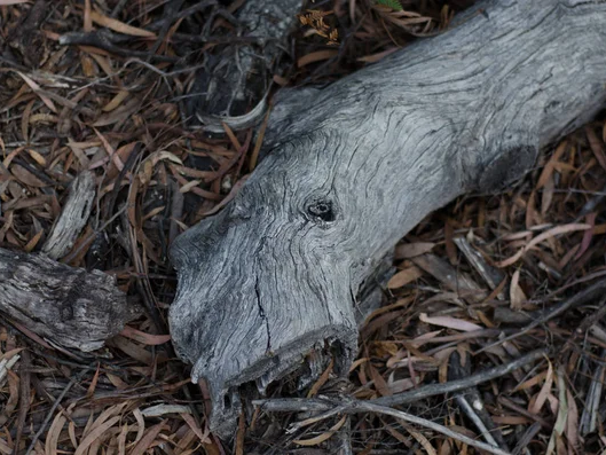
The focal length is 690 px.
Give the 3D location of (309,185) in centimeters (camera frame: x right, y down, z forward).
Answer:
(2, -15, 239)

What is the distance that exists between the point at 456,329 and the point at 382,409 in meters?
0.57

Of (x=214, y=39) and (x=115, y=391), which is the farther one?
(x=214, y=39)

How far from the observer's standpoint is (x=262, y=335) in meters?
2.12

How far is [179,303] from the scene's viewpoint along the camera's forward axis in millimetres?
2283

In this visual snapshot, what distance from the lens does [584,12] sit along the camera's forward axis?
110 inches

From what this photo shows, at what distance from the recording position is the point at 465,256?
9.52 feet

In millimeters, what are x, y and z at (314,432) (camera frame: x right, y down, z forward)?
(39, 703, 2375)

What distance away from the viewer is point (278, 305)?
217cm

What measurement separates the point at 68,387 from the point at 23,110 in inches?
46.3

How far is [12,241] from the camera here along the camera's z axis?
258cm

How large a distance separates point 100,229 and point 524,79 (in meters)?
1.76

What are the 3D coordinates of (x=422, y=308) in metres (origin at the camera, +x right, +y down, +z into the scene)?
(0.49, 0.33, 2.83)

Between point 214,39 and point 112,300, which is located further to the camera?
point 214,39

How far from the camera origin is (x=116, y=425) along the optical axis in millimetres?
2404

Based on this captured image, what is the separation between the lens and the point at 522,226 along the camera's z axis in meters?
3.03

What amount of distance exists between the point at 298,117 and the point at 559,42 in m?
1.10

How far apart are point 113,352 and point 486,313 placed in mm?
1496

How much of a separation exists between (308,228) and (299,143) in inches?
14.4

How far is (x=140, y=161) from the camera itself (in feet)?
9.09

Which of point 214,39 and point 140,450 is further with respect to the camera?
point 214,39
